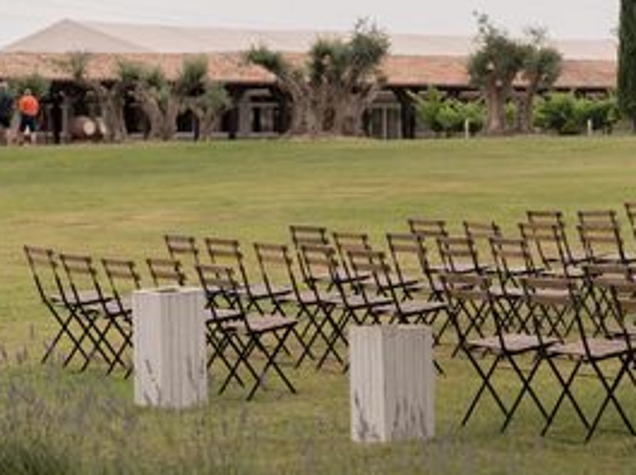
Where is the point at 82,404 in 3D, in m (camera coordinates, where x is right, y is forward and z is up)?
(-0.93, 7.08, -0.66)

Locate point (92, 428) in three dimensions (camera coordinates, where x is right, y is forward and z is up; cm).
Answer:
(-84, 669, -71)

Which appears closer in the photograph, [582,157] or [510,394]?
[510,394]

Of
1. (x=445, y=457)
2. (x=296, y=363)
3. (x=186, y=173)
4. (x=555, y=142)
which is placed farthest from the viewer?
(x=555, y=142)

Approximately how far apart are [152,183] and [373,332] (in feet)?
80.9

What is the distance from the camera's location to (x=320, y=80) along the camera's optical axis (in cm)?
5100

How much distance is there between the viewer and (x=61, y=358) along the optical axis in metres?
12.5

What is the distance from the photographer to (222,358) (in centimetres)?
1130

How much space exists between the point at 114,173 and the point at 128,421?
1155 inches

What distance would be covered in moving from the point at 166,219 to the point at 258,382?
15.9 metres

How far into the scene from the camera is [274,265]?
19876 millimetres

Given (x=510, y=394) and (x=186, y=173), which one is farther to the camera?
(x=186, y=173)

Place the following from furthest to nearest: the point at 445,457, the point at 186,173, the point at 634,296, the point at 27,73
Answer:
1. the point at 27,73
2. the point at 186,173
3. the point at 634,296
4. the point at 445,457

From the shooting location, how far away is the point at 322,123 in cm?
5154

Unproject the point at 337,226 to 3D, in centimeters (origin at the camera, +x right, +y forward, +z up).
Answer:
(27, 2426, 15)

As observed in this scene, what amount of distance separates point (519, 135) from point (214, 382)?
1637 inches

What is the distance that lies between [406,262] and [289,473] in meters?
13.1

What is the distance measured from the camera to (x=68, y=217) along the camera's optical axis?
2682 cm

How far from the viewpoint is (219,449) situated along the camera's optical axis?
22.0 feet

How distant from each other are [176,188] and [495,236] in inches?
778

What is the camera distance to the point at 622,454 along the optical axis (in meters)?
8.14

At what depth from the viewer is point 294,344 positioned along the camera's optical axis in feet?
41.9

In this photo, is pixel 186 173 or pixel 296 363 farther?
pixel 186 173
